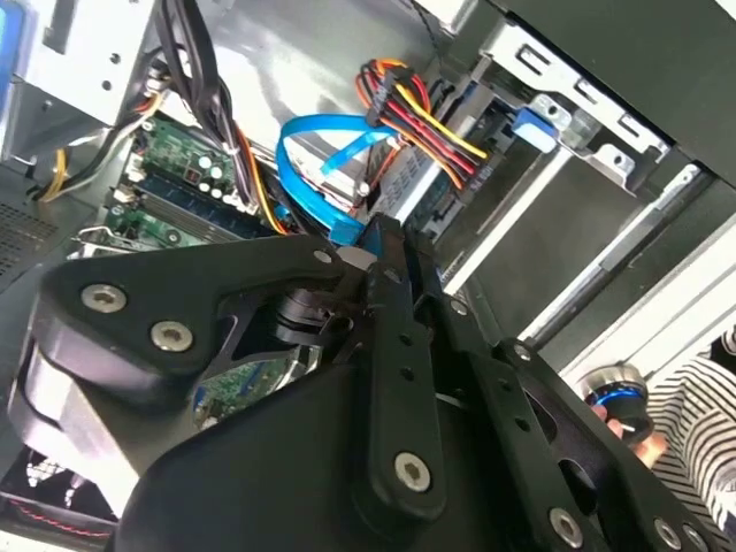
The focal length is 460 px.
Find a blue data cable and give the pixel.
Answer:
(288, 163)

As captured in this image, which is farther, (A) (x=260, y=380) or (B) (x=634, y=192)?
(A) (x=260, y=380)

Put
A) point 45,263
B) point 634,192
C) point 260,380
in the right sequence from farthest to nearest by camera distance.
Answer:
point 260,380, point 45,263, point 634,192

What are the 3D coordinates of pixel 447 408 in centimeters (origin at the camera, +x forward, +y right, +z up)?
(9.1, 1.6, -2.7)

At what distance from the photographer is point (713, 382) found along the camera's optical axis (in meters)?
0.700

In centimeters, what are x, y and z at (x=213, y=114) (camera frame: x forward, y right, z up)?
(24.6, -8.2, 8.6)

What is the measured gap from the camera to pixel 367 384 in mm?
78

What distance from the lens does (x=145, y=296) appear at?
0.244 ft

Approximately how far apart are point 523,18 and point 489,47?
1.3 centimetres

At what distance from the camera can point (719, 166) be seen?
16.6 centimetres

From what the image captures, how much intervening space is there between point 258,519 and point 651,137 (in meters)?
0.179

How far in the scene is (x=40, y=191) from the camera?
0.315 m

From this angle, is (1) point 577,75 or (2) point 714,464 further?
(2) point 714,464

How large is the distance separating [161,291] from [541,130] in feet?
0.480

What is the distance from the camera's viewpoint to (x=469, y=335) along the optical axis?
0.116 m

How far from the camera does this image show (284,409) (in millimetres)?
73

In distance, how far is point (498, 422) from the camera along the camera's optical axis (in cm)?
8.1

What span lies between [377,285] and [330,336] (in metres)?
0.017
